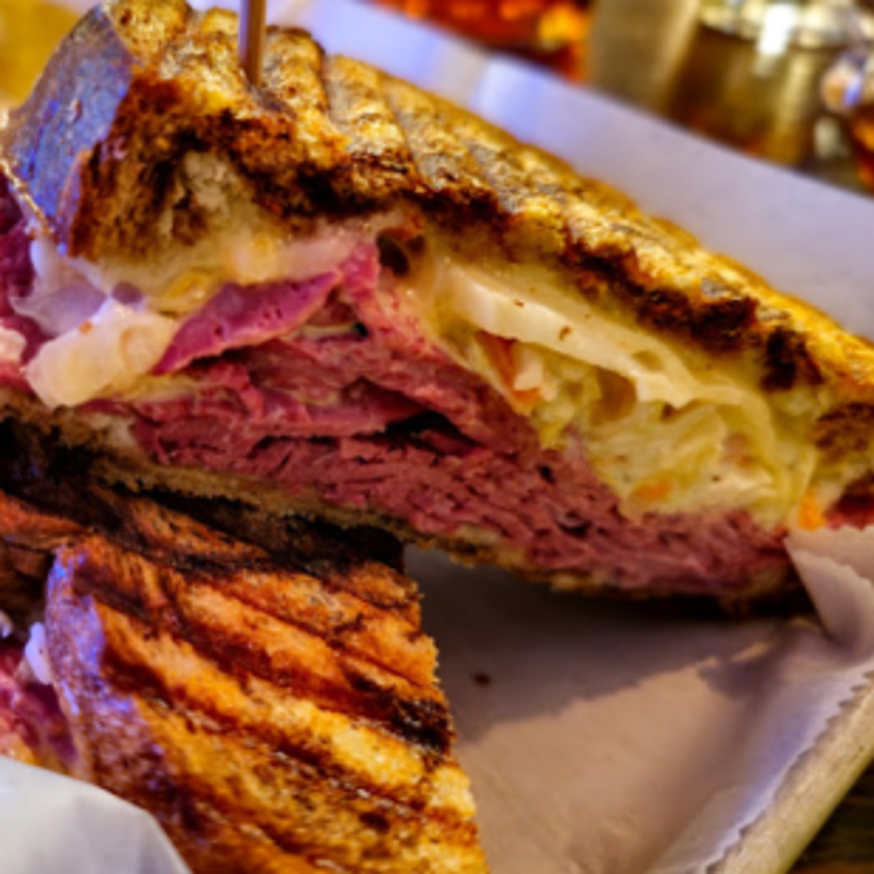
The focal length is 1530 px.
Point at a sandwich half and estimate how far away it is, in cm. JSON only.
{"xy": [140, 668], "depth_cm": 17.0}
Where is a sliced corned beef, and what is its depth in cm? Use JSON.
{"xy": [346, 405], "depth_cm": 19.7}
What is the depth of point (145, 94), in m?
0.17
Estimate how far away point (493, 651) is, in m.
0.23
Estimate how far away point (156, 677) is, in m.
0.17
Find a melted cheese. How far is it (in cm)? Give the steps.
Position in the image: (490, 335)
Endpoints: (38, 267), (813, 448)
Size in pixels = √((813 - 38)² + (448 - 267)²) = 796 px
Physical size ≈ 10.0 cm
Distance from the camera = focal length · physical size / size in pixels = 1530 · 10.0 / 796 = 19.2 cm
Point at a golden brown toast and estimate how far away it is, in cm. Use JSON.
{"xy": [267, 753], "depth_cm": 16.9}
